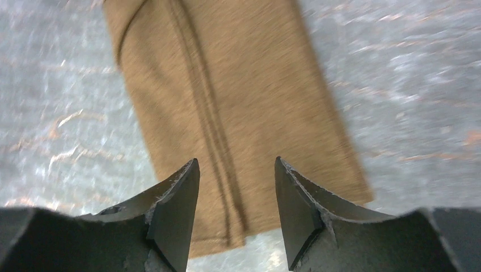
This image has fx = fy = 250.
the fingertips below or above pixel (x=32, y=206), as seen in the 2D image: above
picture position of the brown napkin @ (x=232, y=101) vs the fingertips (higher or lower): higher
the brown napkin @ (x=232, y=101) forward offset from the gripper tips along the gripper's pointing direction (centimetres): 8.1
